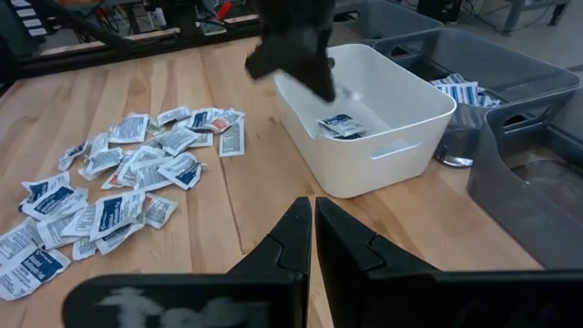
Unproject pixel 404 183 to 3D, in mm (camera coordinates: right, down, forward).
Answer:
(121, 23, 310)

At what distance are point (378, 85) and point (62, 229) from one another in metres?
0.39

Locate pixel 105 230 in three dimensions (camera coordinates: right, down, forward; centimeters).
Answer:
(-17.6, 6.6, 28.0)

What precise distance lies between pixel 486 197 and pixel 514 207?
28 mm

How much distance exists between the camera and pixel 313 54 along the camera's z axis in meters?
0.22

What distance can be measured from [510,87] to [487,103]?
0.03m

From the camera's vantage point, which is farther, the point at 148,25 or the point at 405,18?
the point at 148,25

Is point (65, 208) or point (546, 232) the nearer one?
point (546, 232)

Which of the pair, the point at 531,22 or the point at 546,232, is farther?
the point at 531,22

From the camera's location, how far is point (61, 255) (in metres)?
0.27

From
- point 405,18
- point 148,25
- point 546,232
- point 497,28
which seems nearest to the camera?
point 546,232

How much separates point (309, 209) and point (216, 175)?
264 millimetres

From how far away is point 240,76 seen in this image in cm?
54.1

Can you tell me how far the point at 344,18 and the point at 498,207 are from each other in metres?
0.50

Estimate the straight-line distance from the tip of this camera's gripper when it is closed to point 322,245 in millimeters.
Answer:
17

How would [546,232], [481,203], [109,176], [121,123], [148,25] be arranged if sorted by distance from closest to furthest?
[546,232] → [481,203] → [109,176] → [121,123] → [148,25]

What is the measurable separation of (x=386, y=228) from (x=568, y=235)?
12.5 centimetres

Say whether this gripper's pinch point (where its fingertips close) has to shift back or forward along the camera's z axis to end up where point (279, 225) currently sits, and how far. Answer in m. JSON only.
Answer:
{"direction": "back", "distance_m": 0.028}

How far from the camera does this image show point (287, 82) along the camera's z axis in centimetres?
39.1

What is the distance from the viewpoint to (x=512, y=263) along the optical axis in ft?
0.77

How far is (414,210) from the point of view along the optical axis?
28.3cm

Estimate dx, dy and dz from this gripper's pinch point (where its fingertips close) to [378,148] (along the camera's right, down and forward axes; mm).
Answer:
(67, -30, 148)

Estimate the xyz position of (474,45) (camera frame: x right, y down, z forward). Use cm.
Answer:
(25.0, -15.8, 39.8)

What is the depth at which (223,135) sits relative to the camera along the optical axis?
15.36 inches

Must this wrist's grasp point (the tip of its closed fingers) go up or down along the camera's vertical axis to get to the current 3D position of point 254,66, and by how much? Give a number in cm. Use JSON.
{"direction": "up", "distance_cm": 9.3}

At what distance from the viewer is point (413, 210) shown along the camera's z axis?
28.4 centimetres

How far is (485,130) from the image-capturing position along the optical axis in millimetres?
249
